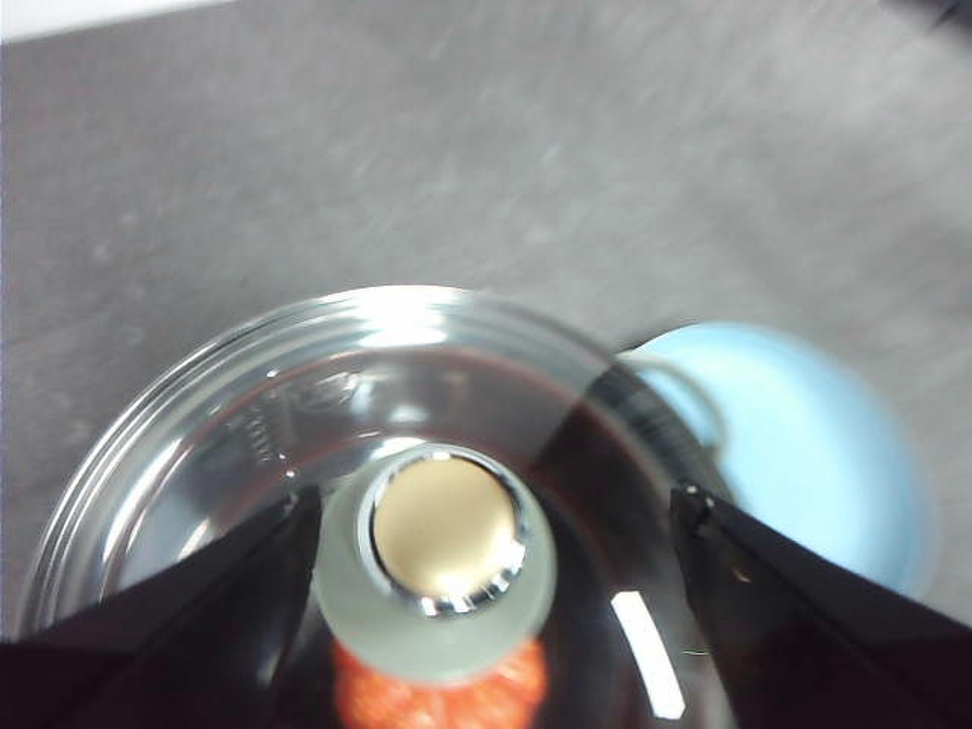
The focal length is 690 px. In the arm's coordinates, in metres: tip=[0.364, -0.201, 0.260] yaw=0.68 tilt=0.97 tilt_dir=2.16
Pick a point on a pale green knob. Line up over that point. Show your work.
Pale green knob: pixel (439, 555)
Going straight down, the gripper lands at: (470, 593)
Gap right in the image ≈ -0.009 m
Gap up in the image ≈ 0.010 m
Image right, in the arm's axes = (cos(yaw), sin(yaw)) = (cos(0.68), sin(0.68)) = (0.778, 0.629)
Image up, in the arm's axes = (-sin(yaw), cos(yaw)) = (-0.629, 0.778)
Move = gap right × image right + gap up × image up = -0.009 × (0.778, 0.629) + 0.010 × (-0.629, 0.778) = (-0.013, 0.002) m
Target = tip + move = (0.364, -0.201) + (-0.013, 0.002) = (0.351, -0.199) m
Distance to move = √((-0.013)² + 0.002²) = 0.013 m
Lined up to begin with (within 0.02 m)? 0.013 < 0.02, so yes
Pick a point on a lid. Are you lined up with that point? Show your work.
Lid: pixel (289, 427)
Going straight down, the gripper lands at: (470, 593)
Gap right in the image ≈ -0.067 m
Gap up in the image ≈ 0.081 m
Image right, in the arm's axes = (cos(yaw), sin(yaw)) = (cos(0.68), sin(0.68)) = (0.778, 0.629)
Image up, in the arm's axes = (-sin(yaw), cos(yaw)) = (-0.629, 0.778)
Move = gap right × image right + gap up × image up = -0.067 × (0.778, 0.629) + 0.081 × (-0.629, 0.778) = (-0.103, 0.021) m
Target = tip + move = (0.364, -0.201) + (-0.103, 0.021) = (0.261, -0.180) m
Distance to move = √((-0.103)² + 0.021²) = 0.105 m
Lined up (within 0.02 m)? 0.105 ≥ 0.02, so no
